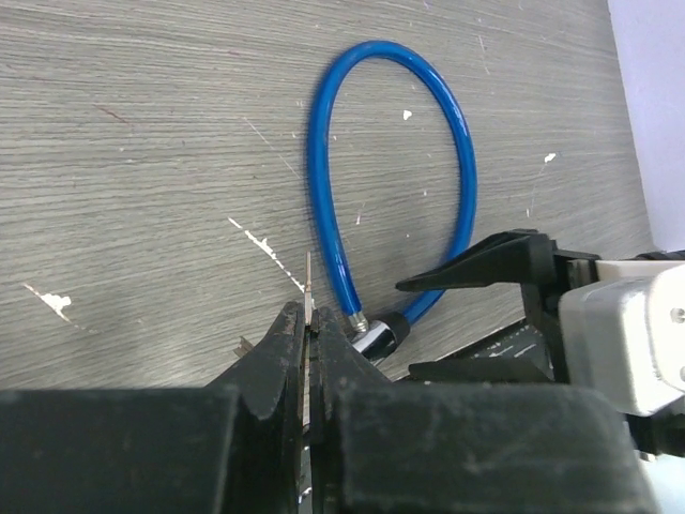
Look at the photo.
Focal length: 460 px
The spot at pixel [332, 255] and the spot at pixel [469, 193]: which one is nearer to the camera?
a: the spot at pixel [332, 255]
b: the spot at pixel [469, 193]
a
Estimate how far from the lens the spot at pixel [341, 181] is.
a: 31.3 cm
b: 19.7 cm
a
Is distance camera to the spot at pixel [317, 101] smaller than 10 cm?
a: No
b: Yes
a
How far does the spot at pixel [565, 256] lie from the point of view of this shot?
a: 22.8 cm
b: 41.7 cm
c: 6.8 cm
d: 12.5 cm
a
